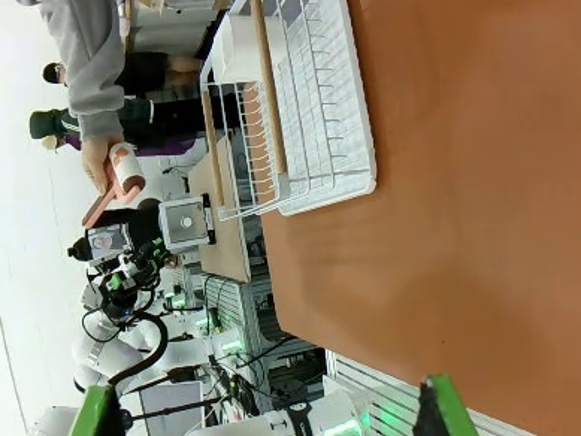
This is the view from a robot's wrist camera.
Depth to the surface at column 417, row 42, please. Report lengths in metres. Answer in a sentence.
That's 0.620 m.
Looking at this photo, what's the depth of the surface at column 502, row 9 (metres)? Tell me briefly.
0.471 m, roughly.
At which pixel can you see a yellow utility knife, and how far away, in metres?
I'd need a view that shows the yellow utility knife, and this one doesn't.
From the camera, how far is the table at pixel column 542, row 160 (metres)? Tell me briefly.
Depth: 0.454 m.
